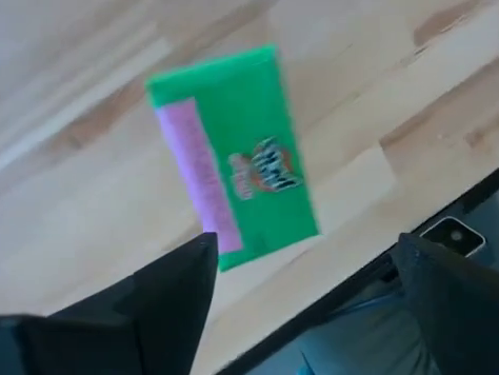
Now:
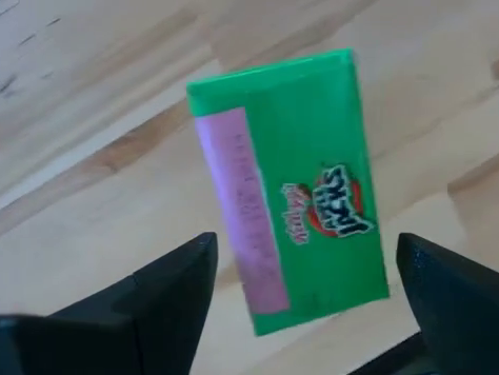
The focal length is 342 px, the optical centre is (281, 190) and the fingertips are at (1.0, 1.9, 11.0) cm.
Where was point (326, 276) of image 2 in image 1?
[266, 221]
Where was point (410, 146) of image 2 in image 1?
[344, 109]
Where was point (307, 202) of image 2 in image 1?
[248, 167]
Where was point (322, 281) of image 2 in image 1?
[263, 225]
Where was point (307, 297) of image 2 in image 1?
[256, 238]
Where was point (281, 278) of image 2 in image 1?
[234, 225]
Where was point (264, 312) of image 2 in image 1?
[223, 252]
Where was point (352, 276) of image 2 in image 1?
[285, 220]
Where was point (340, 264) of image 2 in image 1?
[276, 213]
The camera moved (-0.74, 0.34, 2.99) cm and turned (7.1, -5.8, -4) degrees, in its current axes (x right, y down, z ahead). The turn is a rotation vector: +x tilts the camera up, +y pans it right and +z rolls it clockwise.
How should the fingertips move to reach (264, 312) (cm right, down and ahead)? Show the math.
In image 1: (223, 252)
Lens distortion: small
With the camera's turn undone = (223, 252) rotated by (-7.1, 5.8, 4) degrees = (251, 293)
Shift in y = 293 - 312 = -19 px
Pixels from centre = 293 - 190 = 103 px
Depth = (focal length * move down - pixels from centre * move ahead) / shift = (342 * 0.34 - 103 * 2.99) / (-19) = (116.28 - 307.97) / (-19) = -191.69 / (-19) = 10.1 cm
Right of the camera = (x - centre x) * depth / focal length = (264 - 281) * 10.1 / 342 = -0.5 cm
Down from the camera = (y - centre y) * depth / focal length = (312 - 190) * 10.1 / 342 = 3.6 cm
Offset = (right, down, depth) - fingertips = (-0.5, 3.6, 10.1) - (1.0, 1.9, 11.0) = (-1.5, 1.7, -0.9) cm
Would closing now pinch that exact spot? maybe
